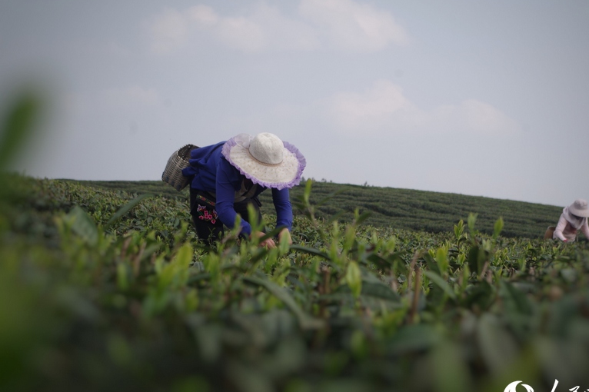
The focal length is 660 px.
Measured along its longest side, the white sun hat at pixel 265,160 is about 1.4ft.
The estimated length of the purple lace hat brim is 1.4ft.
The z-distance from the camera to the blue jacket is 11.4ft.
